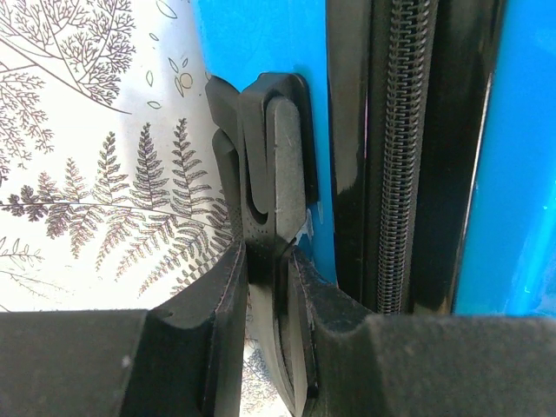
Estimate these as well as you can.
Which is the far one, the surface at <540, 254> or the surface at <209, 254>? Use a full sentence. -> Comparing the surface at <209, 254> and the surface at <540, 254>, the more distant object is the surface at <209, 254>.
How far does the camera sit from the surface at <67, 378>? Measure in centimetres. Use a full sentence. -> Along the camera's viewing axis, the surface at <67, 378> is 3.0 centimeters out.
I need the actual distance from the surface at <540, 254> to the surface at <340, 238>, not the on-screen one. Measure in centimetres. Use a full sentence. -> Measured in 3D, the distance from the surface at <540, 254> to the surface at <340, 238> is 5.6 centimeters.
